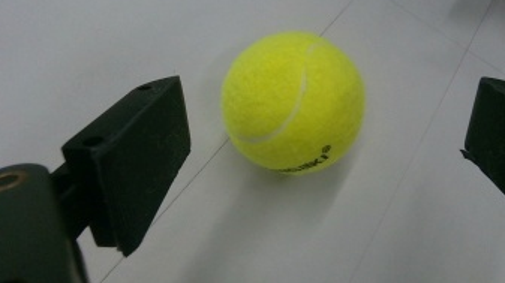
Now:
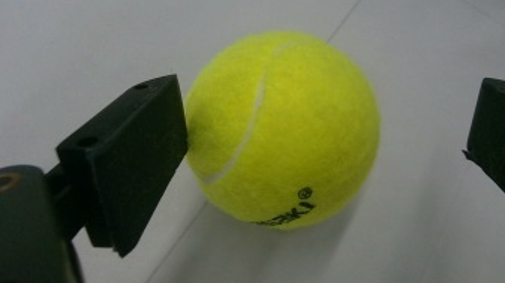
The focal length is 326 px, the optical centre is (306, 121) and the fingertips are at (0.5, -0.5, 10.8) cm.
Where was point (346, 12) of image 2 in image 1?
[328, 24]
